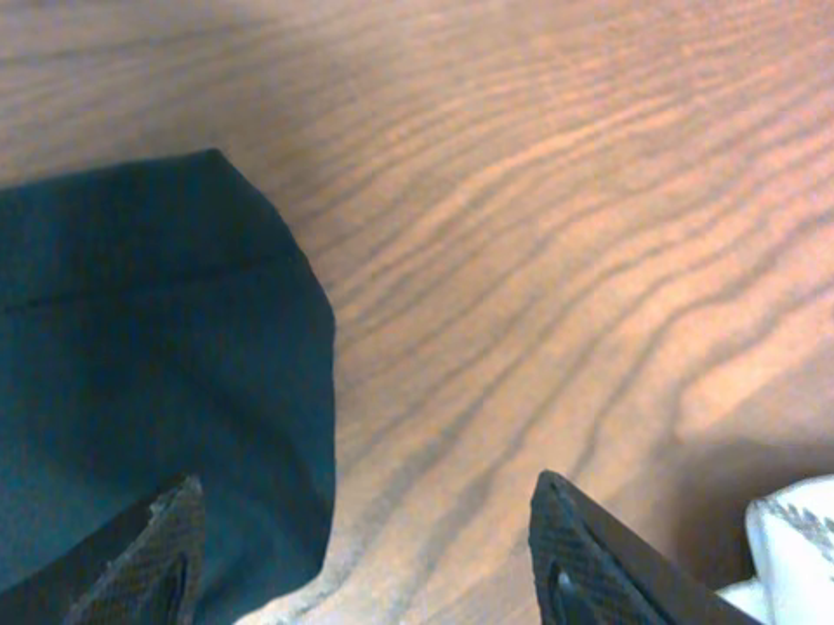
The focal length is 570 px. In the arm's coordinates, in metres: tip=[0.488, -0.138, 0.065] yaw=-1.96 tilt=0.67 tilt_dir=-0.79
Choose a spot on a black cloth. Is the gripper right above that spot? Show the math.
Black cloth: pixel (77, 320)
Going straight down, the gripper lands at: (293, 472)
Gap right in the picture ≈ -0.060 m
Gap up in the picture ≈ 0.040 m
Picture right, in the arm's axes = (cos(yaw), sin(yaw)) = (cos(-1.96), sin(-1.96)) = (-0.379, -0.925)
Picture up, in the arm's axes = (-sin(yaw), cos(yaw)) = (0.925, -0.379)
Move = gap right × picture right + gap up × picture up = -0.060 × (-0.379, -0.925) + 0.040 × (0.925, -0.379) = (0.060, 0.040) m
Goal = tip + move = (0.488, -0.138) + (0.060, 0.040) = (0.548, -0.098) m
Distance to move = √(0.060² + 0.040²) = 0.072 m
Lined up (within 0.02 m)? 0.072 ≥ 0.02, so no
